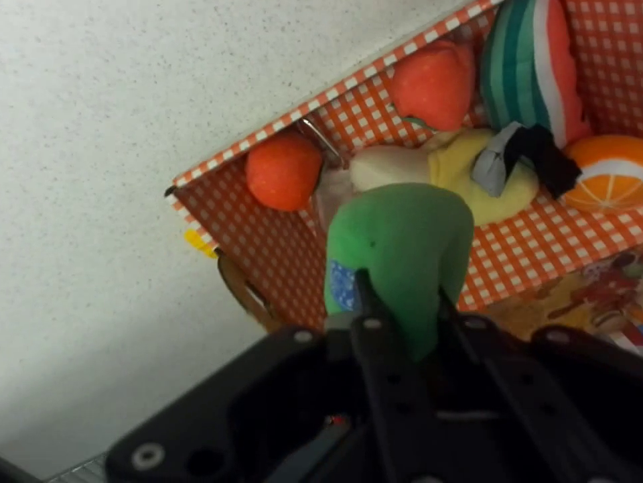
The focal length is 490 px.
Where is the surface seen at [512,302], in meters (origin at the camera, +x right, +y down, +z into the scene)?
(0.157, 0.050, 0.414)

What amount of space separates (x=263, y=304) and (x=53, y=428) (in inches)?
15.19

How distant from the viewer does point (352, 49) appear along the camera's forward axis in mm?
328

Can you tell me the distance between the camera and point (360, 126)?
1.158ft

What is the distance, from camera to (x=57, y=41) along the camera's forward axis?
1.031 ft

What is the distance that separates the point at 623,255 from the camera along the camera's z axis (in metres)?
0.39

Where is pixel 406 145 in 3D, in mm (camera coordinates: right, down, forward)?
(61, -69, 360)

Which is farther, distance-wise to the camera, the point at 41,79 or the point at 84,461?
the point at 84,461

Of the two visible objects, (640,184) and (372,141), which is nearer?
(640,184)

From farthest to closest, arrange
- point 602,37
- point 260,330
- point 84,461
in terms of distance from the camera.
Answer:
point 84,461, point 260,330, point 602,37

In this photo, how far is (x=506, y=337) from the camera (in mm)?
126

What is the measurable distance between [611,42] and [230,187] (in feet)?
0.77

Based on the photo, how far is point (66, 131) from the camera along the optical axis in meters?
0.35

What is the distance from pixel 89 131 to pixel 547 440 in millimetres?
355

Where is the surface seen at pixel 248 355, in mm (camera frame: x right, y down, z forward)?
(-17, 26, 113)

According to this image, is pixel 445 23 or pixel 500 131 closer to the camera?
pixel 445 23

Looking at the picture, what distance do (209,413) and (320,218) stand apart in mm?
294

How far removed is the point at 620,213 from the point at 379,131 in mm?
163

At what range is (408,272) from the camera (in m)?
0.15

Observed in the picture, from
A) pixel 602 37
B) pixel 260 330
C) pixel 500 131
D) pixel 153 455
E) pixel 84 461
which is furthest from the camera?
pixel 84 461

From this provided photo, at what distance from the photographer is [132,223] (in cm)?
39.5

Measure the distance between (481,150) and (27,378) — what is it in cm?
48.2

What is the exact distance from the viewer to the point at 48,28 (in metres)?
0.31
